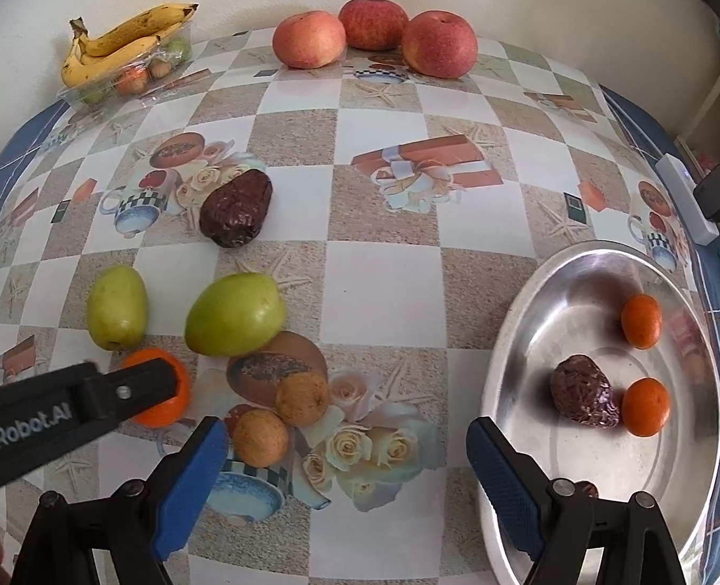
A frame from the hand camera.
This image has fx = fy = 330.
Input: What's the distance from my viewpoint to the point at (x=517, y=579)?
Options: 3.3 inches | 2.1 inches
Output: 3.3 inches
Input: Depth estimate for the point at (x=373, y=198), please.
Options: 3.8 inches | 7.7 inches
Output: 7.7 inches
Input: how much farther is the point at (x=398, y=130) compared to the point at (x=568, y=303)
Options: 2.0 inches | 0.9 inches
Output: 2.0 inches
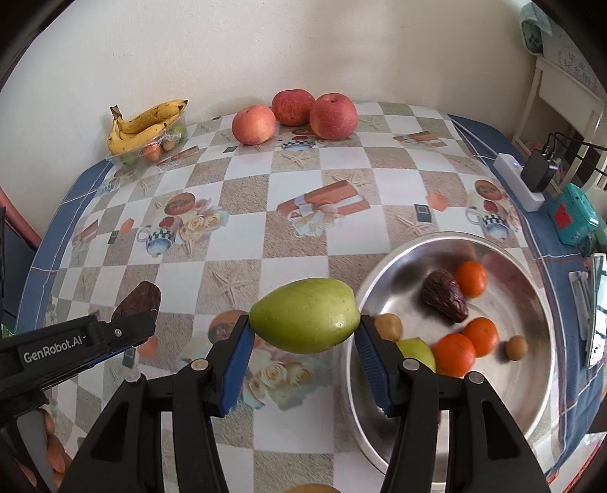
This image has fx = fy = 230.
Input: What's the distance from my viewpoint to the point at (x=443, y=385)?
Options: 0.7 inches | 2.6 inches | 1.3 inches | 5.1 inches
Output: 2.6 inches
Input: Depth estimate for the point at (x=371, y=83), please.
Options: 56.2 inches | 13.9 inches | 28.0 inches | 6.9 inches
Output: 13.9 inches
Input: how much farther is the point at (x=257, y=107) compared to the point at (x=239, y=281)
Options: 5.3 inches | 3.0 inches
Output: 3.0 inches
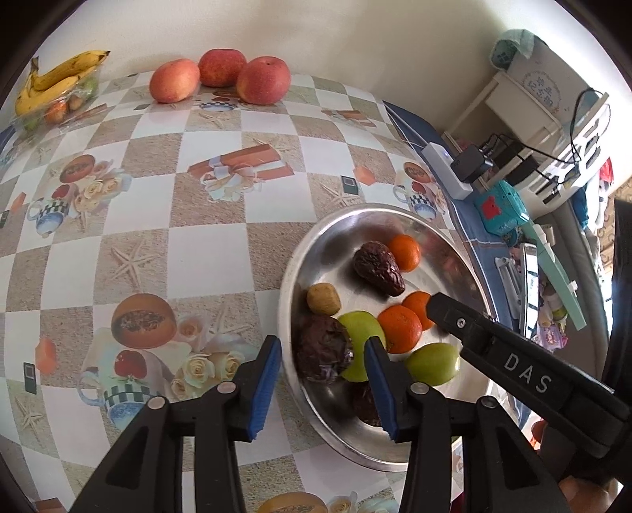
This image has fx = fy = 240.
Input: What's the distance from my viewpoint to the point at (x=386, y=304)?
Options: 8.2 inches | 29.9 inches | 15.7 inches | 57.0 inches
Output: 8.2 inches
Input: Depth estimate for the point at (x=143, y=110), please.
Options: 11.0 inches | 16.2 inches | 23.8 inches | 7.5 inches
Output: 7.5 inches
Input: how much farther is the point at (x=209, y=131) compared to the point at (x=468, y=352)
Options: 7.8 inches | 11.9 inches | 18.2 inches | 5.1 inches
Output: 5.1 inches
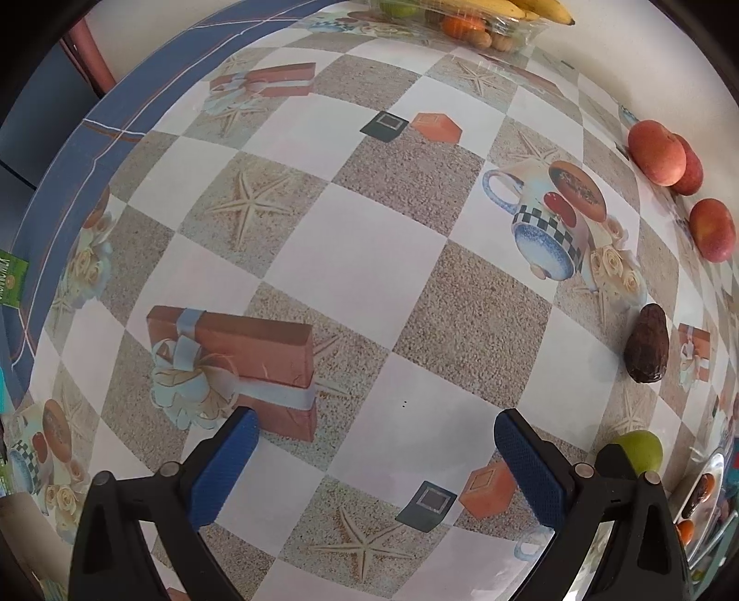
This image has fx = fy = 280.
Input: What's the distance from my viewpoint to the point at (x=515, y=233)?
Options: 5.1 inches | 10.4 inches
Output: 5.1 inches
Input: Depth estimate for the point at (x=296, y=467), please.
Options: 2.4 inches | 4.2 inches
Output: 4.2 inches
